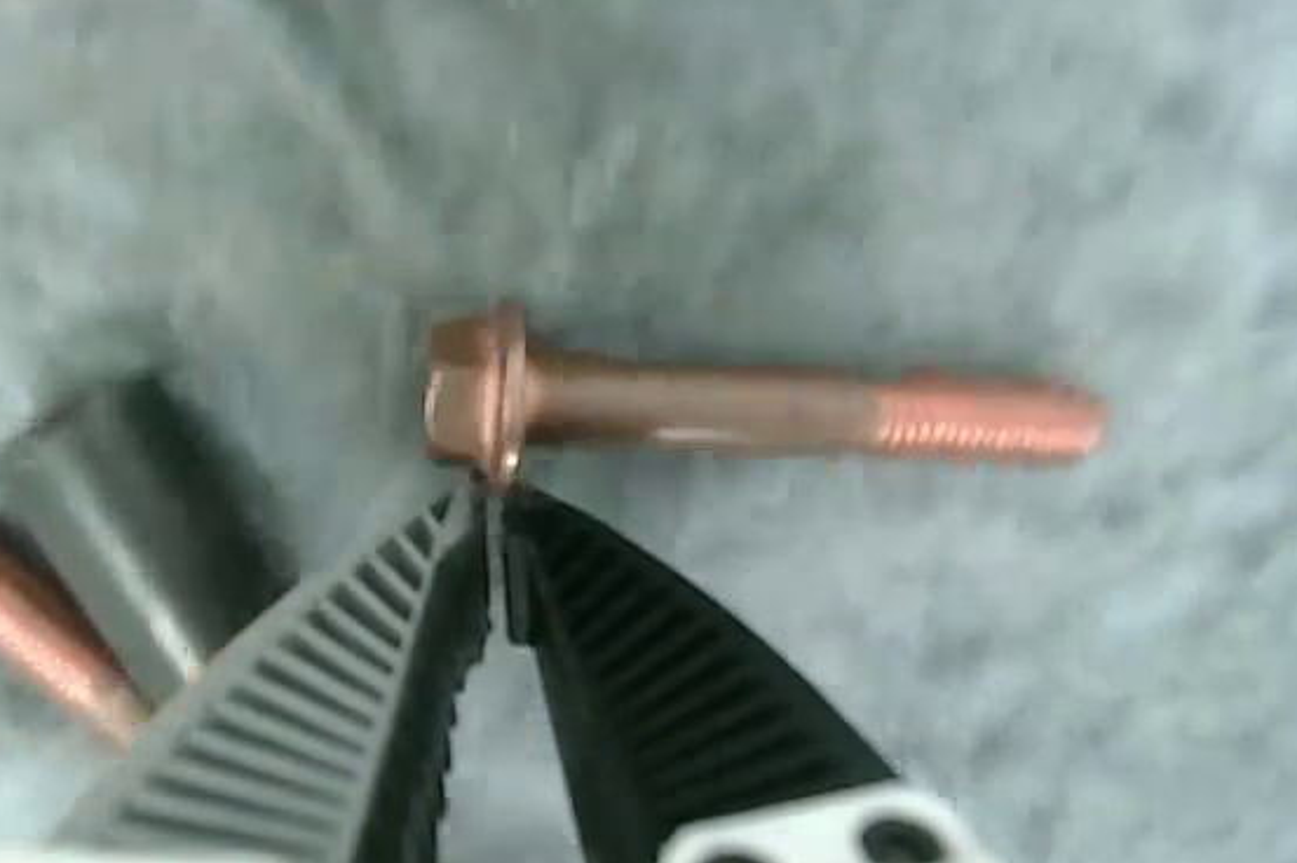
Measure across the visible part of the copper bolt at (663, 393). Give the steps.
Physical span ≈ 7.0 cm
Edges: (425, 393), (1091, 393)
Span in the image = 1091 - 425 = 666 px
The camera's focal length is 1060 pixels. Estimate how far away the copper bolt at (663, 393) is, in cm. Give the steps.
Depth = focal length * physical span / span in the image = 1060 * 7.0 / 666 = 11.1 cm
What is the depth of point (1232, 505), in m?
0.117
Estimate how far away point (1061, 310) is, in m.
0.109
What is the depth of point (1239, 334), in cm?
11.1
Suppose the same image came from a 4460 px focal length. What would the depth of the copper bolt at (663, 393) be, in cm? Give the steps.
Depth = focal length * physical span / span in the image = 4460 * 7.0 / 666 = 46.9 cm
